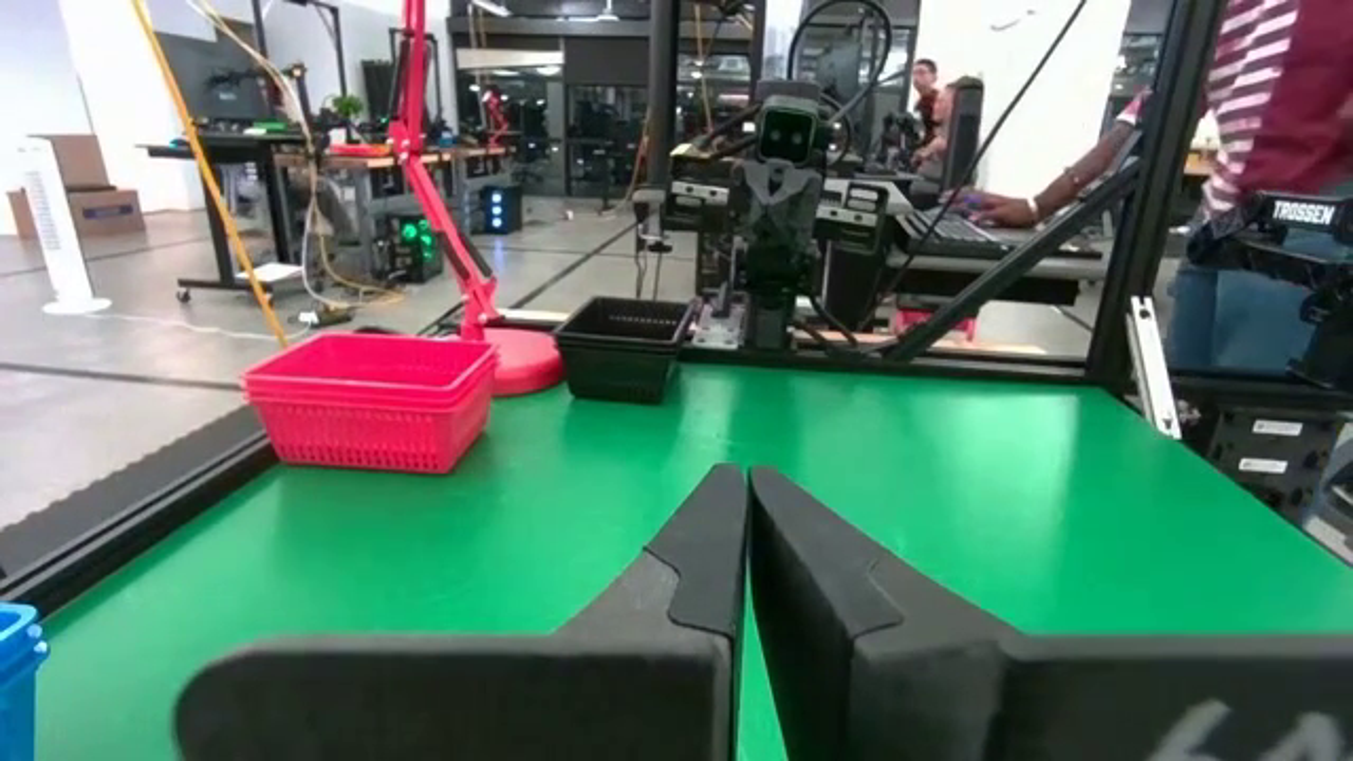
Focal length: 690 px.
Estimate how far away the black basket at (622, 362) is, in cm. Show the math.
Actual size ≈ 10.5 cm
Edges: (558, 345), (676, 353)
Size in pixels = sqrt((676 - 558)^2 + (353 - 345)^2) = 118 px
Distance = focal length * actual size / size in pixels = 690 * 10.5 / 118 = 61.4 cm
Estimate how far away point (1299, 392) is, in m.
0.697
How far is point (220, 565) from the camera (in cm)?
38.1
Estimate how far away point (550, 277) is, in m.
4.494
